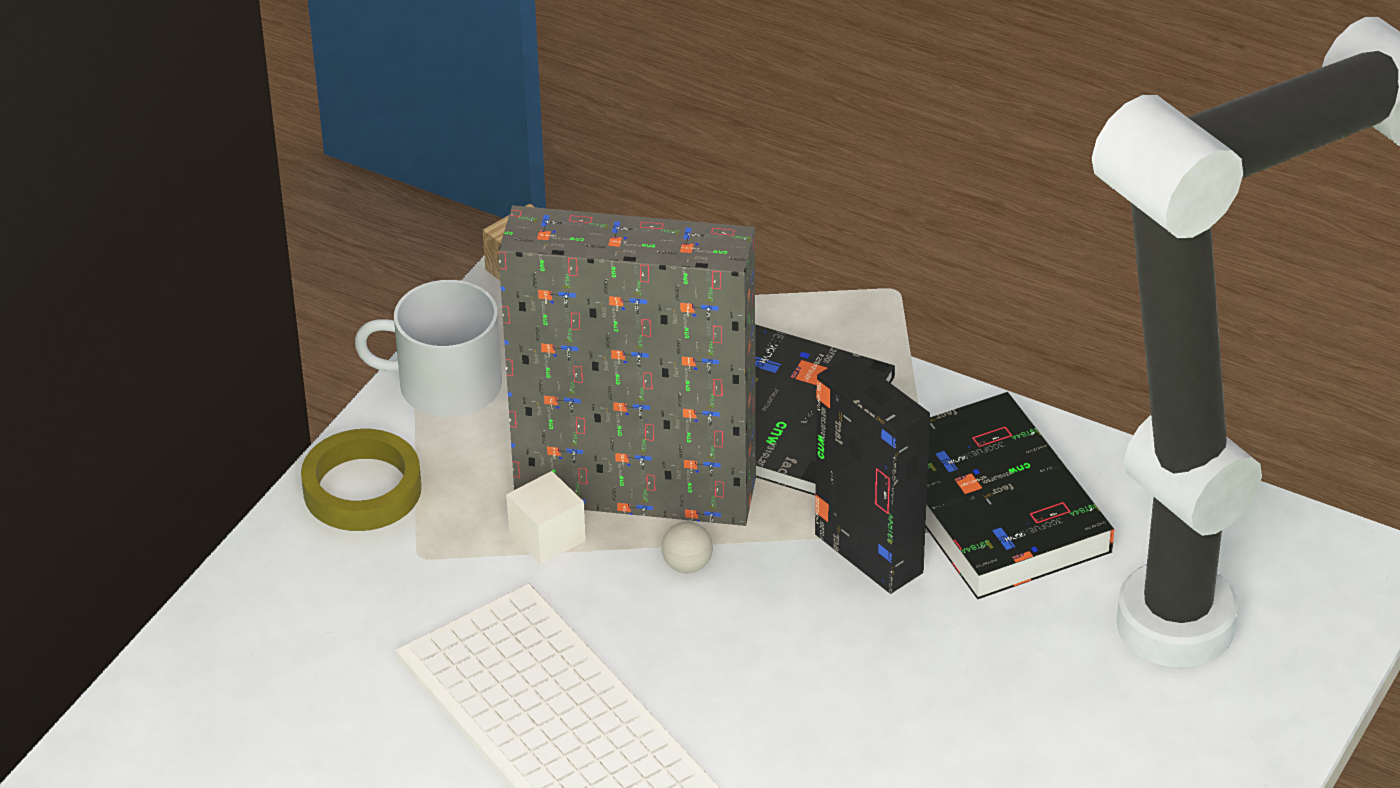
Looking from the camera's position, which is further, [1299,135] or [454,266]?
[454,266]

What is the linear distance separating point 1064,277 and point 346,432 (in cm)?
158.7

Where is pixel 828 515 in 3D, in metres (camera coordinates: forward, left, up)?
(3.061, -0.107, -0.101)

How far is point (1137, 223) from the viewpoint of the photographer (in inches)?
104.79

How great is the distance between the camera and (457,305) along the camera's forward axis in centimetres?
323.3

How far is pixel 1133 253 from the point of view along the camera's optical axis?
4.576 meters

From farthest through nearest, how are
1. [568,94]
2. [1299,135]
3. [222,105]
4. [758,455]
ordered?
[568,94] → [222,105] → [758,455] → [1299,135]

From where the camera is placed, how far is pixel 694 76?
485.0 cm

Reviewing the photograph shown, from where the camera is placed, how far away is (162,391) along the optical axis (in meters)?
3.500

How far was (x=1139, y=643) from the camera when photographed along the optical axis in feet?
9.754

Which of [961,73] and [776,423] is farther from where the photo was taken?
[961,73]

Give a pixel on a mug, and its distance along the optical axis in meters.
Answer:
[442,348], 3.151 meters

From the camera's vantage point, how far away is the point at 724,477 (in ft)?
10.062

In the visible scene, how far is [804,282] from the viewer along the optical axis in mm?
4544

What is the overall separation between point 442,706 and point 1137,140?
2.463 ft

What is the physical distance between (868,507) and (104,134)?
782mm

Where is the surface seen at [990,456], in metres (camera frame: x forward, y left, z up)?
(3.120, -0.246, -0.053)

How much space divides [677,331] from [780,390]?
10.25 inches
